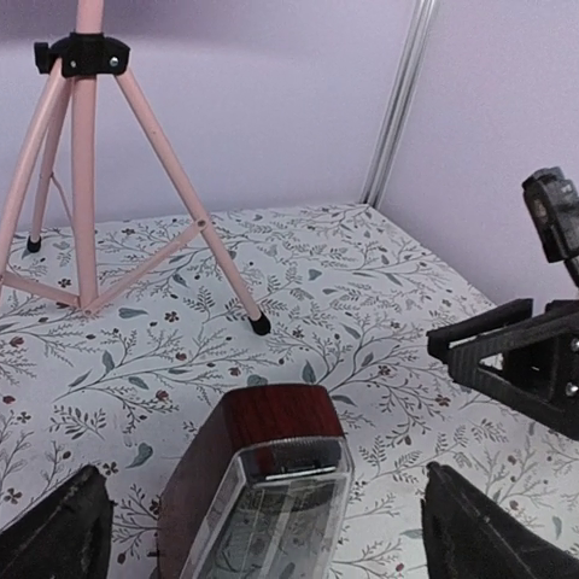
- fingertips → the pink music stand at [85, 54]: 0.28 m
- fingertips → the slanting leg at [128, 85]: 0.28 m
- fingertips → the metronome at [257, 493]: 0.02 m
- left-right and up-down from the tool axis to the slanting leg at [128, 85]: left: 0.10 m / up: 0.10 m
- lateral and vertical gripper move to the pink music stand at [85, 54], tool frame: left: 0.12 m / up: 0.13 m
